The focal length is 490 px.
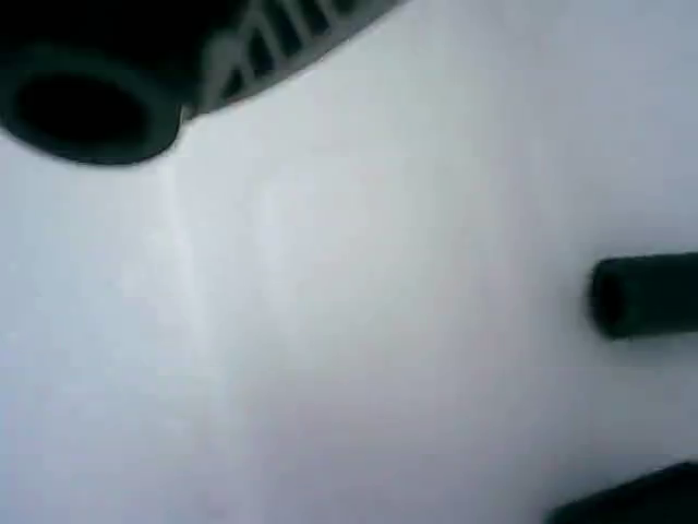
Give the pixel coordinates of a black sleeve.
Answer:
[82,110]

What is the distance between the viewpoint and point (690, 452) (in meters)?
0.243

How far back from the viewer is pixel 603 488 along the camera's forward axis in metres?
0.252
